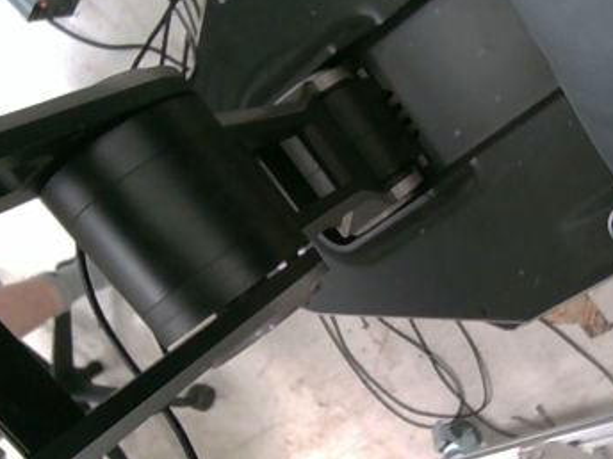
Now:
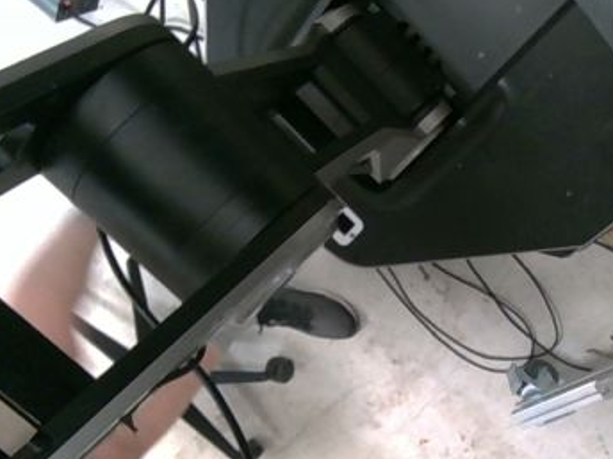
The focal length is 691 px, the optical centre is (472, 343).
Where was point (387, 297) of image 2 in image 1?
[323, 340]
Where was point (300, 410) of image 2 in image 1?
[214, 440]
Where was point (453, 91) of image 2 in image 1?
[426, 161]
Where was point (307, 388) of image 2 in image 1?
[226, 420]
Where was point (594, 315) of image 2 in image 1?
[523, 384]
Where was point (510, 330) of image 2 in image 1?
[440, 388]
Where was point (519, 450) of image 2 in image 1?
out of view
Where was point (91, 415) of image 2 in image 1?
[79, 449]
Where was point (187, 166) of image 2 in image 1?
[193, 215]
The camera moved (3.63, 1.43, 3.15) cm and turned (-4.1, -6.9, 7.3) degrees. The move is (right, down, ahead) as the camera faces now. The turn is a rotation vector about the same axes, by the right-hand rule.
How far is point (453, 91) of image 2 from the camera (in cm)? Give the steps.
Same point in image 1: (426, 161)
Lens distortion: small
Corrected for the turn = (426, 161) rotated by (4.1, 6.9, -7.3) degrees = (483, 110)
Shift in x = 483 − 453 = 30 px
Pixels from centre = 483 − 472 = 11 px
Depth = (focal length × move right − pixels from centre × move ahead) ÷ shift = (691 × 3.63 − 11 × 3.15) ÷ 30 = (2508.33 − 34.65) ÷ 30 = 2473.68 ÷ 30 = 82.5 cm
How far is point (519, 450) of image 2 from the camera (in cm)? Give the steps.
Same point in image 1: out of view, so can't triangulate
Depth ≈ 165.4 cm
